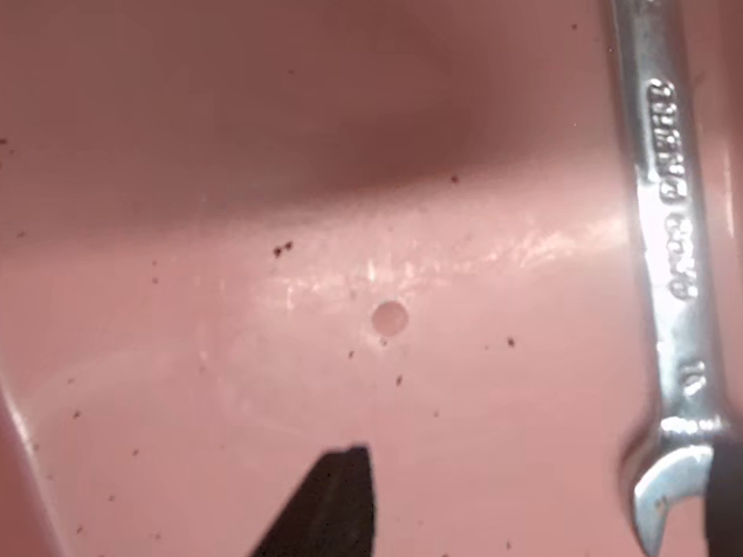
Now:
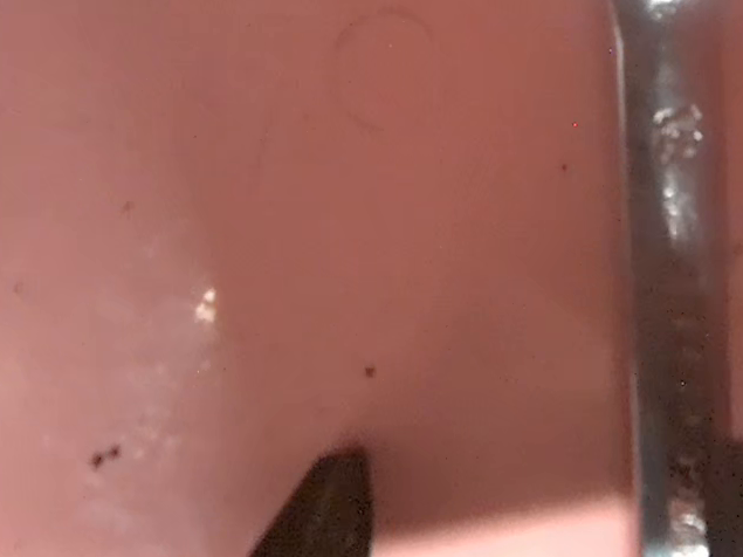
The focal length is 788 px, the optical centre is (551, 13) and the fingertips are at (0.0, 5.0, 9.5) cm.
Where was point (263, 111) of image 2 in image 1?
[375, 1]
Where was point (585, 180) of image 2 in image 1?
[589, 34]
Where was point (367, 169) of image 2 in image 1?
[445, 36]
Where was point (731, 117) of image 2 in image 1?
out of view
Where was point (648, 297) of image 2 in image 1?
[638, 111]
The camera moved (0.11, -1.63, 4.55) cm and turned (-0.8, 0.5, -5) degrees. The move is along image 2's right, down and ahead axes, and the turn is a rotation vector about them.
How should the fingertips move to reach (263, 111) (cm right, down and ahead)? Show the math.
In image 1: (375, 1)
Lens distortion: small
Corrected for the turn = (375, 1) rotated by (0.8, -0.5, 5) degrees = (370, -26)
Disparity in y = -26 − 111 = -137 px
Pixels from centre = -26 − 13 = -39 px
Depth = (focal length × move down − pixels from centre × move ahead) / disparity = (788 × (-1.63) − (-39) × 4.55) / (-137) = (-1284.44 − (-177.45)) / (-137) = -1106.99 / (-137) = 8.1 cm
Right of the camera = (x − centre x) × depth / focal length = (263 − 551) × 8.1 / 788 = -3.0 cm
Down from the camera = (y − centre y) × depth / focal length = (111 − 13) × 8.1 / 788 = 1.0 cm
Offset = (right, down, depth) − fingertips = (-3.0, 1.0, 8.1) − (0.0, 5.0, 9.5) = (-3.0, -4.0, -1.4) cm
Between the fingers? no
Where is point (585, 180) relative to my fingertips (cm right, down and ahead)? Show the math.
In image 1: (589, 34)
Lens distortion: small
Corrected for the turn = (589, 34) rotated by (0.8, -0.5, 5) degrees = (581, 26)
Disparity in y = 26 − 180 = -154 px
Pixels from centre = 26 − 13 = 13 px
Depth = (focal length × move down − pixels from centre × move ahead) / disparity = (788 × (-1.63) − 13 × 4.55) / (-154) = (-1284.44 − 59.15) / (-154) = -1343.59 / (-154) = 8.7 cm
Right of the camera = (x − centre x) × depth / focal length = (585 − 551) × 8.7 / 788 = 0.4 cm
Down from the camera = (y − centre y) × depth / focal length = (180 − 13) × 8.7 / 788 = 1.8 cm
Offset = (right, down, depth) − fingertips = (0.4, 1.8, 8.7) − (0.0, 5.0, 9.5) = (0.4, -3.2, -0.8) cm
Between the fingers? no
